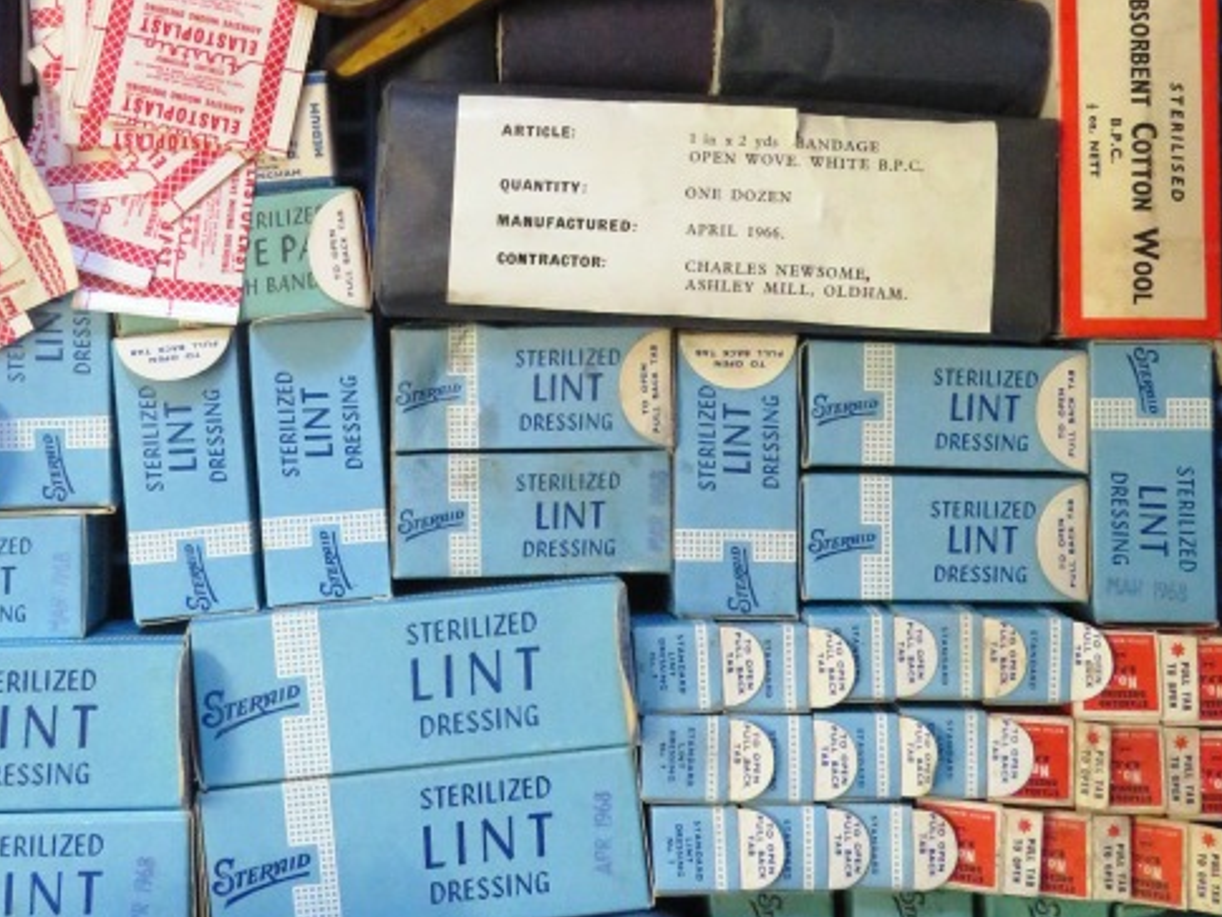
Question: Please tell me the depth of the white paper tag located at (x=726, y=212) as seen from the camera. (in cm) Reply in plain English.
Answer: Along the camera's viewing axis, the white paper tag located at (x=726, y=212) is 43.8 centimetres out.

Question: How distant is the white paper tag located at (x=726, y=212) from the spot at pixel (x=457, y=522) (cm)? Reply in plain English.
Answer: A straight line from the spot at pixel (x=457, y=522) to the white paper tag located at (x=726, y=212) would be 9.8 centimetres long.

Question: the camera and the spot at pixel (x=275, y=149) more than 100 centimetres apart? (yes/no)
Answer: No.

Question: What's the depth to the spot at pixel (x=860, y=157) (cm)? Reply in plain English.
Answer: The spot at pixel (x=860, y=157) appears at a camera distance of 44.1 centimetres.

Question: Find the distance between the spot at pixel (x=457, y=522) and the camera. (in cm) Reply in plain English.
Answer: The z-distance from the camera to the spot at pixel (x=457, y=522) is 45.0 centimetres.

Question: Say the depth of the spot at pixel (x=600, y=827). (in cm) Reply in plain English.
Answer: Seen from the camera, the spot at pixel (x=600, y=827) lies at a depth of 43.6 centimetres.

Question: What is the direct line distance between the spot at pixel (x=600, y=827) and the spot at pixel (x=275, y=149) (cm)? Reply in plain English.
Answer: The segment joining the spot at pixel (x=600, y=827) and the spot at pixel (x=275, y=149) has a length of 17.6 centimetres.

